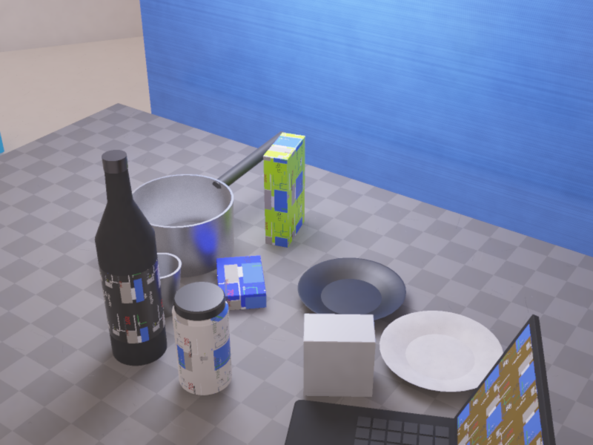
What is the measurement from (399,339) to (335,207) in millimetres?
387

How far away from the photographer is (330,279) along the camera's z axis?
4.125ft

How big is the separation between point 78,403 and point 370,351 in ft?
1.250

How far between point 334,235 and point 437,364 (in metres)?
0.354

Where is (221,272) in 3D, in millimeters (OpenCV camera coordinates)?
(-115, 77, 1238)

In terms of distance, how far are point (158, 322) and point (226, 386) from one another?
127 millimetres

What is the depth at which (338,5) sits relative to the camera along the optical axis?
152.8cm

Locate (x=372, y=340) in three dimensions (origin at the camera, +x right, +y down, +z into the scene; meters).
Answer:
(0.094, 0.146, 1.001)

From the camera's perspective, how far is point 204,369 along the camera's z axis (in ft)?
3.343

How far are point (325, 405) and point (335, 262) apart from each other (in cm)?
31.0

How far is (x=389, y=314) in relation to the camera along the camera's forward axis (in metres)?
1.162

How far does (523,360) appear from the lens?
86.8 centimetres

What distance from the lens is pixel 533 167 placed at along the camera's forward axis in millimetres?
1438

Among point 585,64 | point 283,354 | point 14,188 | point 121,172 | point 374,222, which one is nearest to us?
point 121,172

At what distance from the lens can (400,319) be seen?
1.155 metres

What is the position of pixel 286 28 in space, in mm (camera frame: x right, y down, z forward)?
(-20, -390, 1624)

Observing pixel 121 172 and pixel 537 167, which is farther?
pixel 537 167

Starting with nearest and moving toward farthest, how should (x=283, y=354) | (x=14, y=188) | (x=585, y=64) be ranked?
(x=283, y=354) < (x=585, y=64) < (x=14, y=188)

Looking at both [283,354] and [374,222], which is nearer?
[283,354]

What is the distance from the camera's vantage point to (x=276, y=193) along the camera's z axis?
1.295 metres

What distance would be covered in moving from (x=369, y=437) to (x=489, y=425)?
0.511 feet

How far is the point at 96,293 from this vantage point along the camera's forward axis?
123.8cm
